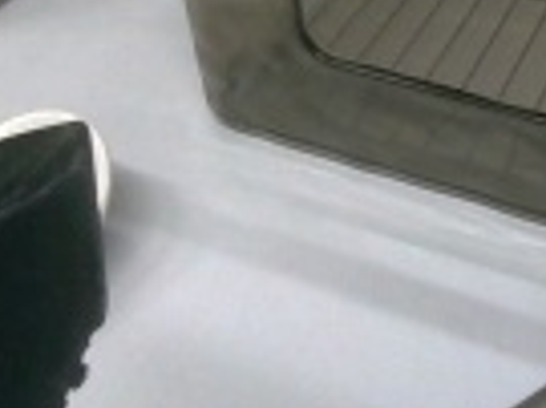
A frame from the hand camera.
**Tell me how far into the scene the spot at pixel [260, 393] sits, measured from the camera.
a) 18 centimeters
b) 10 centimeters
c) 31 centimeters
d) 54 centimeters**
a)

**Camera distance of the spot at pixel [535, 385]?
a) 32 centimeters
b) 17 centimeters**
b)

**For this image, determine the depth of the spot at pixel [491, 220].
a) 7 centimeters
b) 12 centimeters
c) 20 centimeters**
c)

